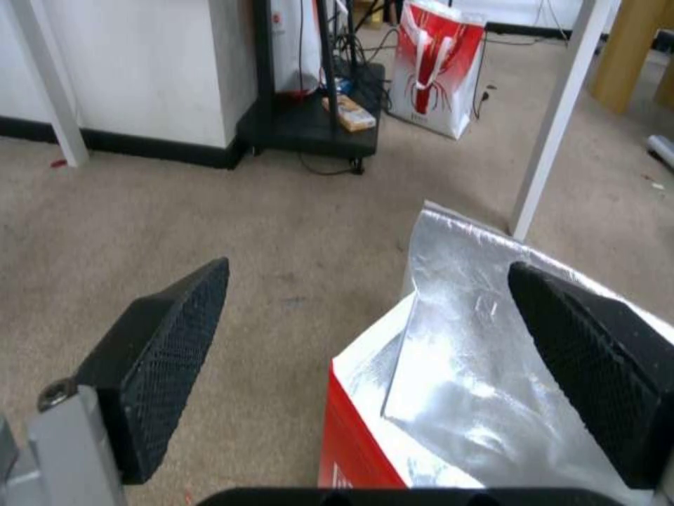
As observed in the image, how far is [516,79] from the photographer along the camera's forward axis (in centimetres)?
177.5

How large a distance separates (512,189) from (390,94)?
1.743ft

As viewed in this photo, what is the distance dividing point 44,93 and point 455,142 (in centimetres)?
121.9

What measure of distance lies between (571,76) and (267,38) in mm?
727

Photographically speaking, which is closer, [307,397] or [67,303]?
[307,397]

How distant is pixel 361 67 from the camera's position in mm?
1408

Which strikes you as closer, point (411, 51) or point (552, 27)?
point (411, 51)

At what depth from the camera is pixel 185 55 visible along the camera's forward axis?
857 mm

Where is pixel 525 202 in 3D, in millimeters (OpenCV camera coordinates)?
(431, -90, 774)

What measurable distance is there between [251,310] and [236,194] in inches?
13.53

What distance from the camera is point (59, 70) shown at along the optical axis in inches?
35.51

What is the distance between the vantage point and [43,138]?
1.037 meters

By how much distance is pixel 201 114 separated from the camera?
3.042ft

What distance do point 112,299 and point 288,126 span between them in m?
0.587

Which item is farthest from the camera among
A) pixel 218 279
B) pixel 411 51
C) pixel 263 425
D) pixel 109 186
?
pixel 411 51

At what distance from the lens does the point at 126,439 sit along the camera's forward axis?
0.212ft

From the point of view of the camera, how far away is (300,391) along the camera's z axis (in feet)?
1.778

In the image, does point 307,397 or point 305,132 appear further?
point 305,132

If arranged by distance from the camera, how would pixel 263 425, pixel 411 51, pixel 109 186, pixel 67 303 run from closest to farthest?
pixel 263 425 → pixel 67 303 → pixel 109 186 → pixel 411 51

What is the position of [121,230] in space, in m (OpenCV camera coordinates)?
(-0.508, -0.043, 0.791)

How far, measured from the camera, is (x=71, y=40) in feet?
2.880

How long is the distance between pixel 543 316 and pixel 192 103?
3.238 ft

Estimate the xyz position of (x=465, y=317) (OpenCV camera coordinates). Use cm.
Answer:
(13.2, 4.8, 34.8)
